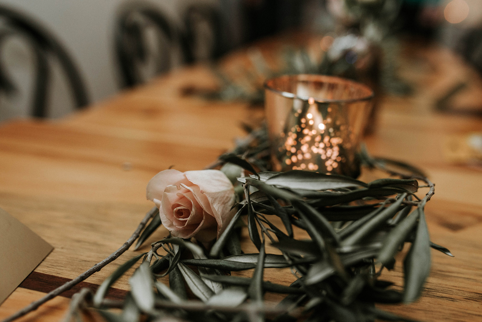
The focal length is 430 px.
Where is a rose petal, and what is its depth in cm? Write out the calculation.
Pixel: (213, 193)
Edges: (199, 170), (230, 219)
Apparent size = sqrt((230 - 199)^2 + (219 - 170)^2) = 58 px
Real size ≈ 3.3 cm
Distance from the camera = focal length * real size / apparent size = 430 * 3.3 / 58 = 24.5 cm
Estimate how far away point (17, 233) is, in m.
0.252
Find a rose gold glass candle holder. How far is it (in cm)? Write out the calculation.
Pixel: (316, 122)
Edges: (265, 102), (360, 138)
Apparent size = sqrt((360 - 265)^2 + (138 - 102)^2) = 102 px
Real size ≈ 7.3 cm
Distance from the camera = focal length * real size / apparent size = 430 * 7.3 / 102 = 30.8 cm
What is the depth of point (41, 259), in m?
0.258
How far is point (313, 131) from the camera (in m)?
0.303
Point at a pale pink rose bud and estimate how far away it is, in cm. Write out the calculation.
Pixel: (193, 202)
Edges: (147, 187), (232, 214)
Apparent size = sqrt((232 - 147)^2 + (214 - 187)^2) = 89 px
Real size ≈ 5.2 cm
Distance from the camera = focal length * real size / apparent size = 430 * 5.2 / 89 = 25.1 cm
